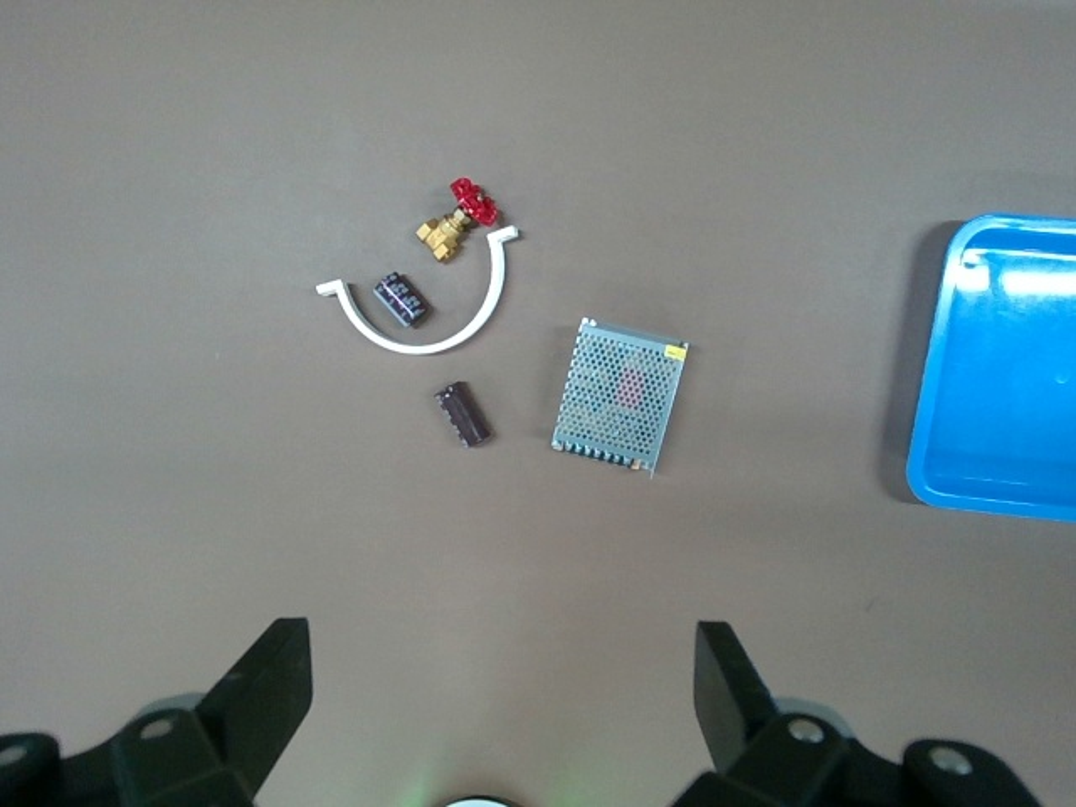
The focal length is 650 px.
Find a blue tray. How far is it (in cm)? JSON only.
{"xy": [996, 419], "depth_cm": 61.0}
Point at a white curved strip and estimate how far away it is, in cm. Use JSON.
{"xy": [506, 234], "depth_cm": 60.0}
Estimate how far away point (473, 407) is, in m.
0.648
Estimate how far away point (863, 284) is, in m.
0.605
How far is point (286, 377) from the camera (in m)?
0.659
